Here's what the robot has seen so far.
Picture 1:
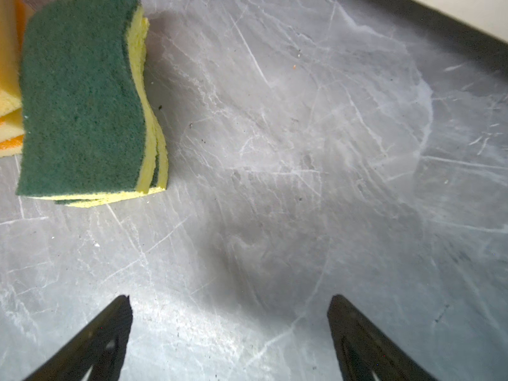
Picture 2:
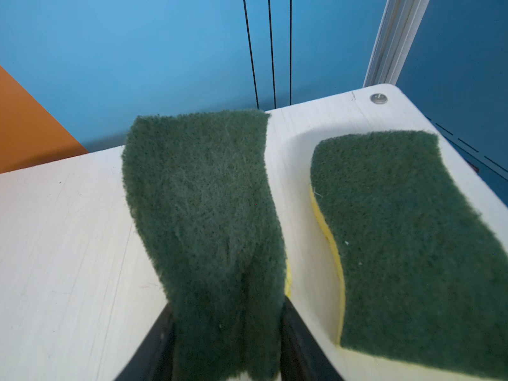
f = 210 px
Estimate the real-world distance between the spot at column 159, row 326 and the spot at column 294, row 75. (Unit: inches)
17.3 in

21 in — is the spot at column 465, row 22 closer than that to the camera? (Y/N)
Y

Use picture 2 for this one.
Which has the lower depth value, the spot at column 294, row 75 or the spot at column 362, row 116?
the spot at column 362, row 116

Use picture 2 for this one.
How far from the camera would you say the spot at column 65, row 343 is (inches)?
4.8 in

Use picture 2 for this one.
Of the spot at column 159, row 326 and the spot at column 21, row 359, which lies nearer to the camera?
the spot at column 159, row 326

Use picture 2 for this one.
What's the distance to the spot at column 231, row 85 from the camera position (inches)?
14.8 in

